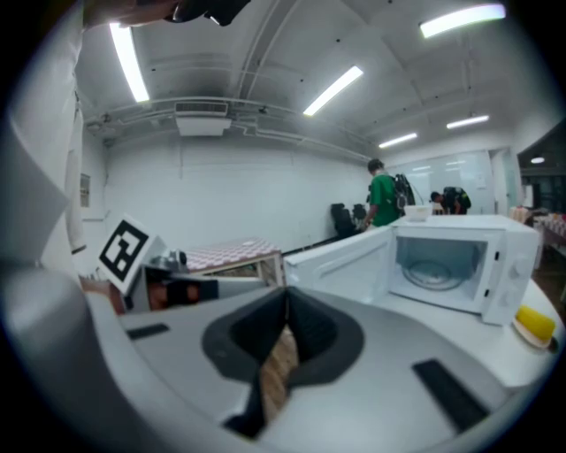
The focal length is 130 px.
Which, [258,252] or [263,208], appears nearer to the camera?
[258,252]

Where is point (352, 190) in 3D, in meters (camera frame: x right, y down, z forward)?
(2.357, -1.150, 4.371)

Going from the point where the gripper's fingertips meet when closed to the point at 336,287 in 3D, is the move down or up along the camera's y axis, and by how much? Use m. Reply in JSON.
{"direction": "down", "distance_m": 0.087}

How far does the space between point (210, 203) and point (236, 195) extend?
0.574 metres

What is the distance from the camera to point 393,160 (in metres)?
4.089

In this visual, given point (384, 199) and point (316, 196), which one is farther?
point (316, 196)

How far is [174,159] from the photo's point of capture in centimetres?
212.1

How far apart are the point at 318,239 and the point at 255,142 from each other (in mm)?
3060

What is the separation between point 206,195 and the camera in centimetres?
246.8

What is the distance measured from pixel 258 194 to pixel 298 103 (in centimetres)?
243.1

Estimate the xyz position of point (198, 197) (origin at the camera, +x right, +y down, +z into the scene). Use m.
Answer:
(-1.769, -0.514, 2.397)

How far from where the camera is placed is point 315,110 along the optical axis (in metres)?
1.889

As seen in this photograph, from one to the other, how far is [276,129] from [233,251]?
3.045 meters

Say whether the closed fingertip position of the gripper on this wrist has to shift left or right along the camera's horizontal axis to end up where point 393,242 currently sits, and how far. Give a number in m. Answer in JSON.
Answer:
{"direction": "right", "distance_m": 0.345}

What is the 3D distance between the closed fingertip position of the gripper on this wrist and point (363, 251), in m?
0.260

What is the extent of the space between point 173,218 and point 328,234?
12.802 feet

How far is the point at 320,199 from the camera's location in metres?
3.719

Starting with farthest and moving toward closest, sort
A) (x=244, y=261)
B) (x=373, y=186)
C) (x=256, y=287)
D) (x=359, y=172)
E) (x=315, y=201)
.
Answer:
1. (x=359, y=172)
2. (x=315, y=201)
3. (x=373, y=186)
4. (x=244, y=261)
5. (x=256, y=287)

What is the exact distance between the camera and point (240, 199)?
109.18 inches

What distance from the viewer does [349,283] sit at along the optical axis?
0.280m

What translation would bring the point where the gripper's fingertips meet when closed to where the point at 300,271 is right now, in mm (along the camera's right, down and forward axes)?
(31, 27, 107)

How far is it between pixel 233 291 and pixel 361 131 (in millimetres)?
5902

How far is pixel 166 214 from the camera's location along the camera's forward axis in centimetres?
211.7

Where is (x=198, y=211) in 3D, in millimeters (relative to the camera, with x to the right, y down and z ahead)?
(-1761, -226, 2404)

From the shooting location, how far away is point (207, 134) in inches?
85.34

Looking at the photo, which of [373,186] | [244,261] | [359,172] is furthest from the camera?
[359,172]

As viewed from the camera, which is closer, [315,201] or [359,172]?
[315,201]
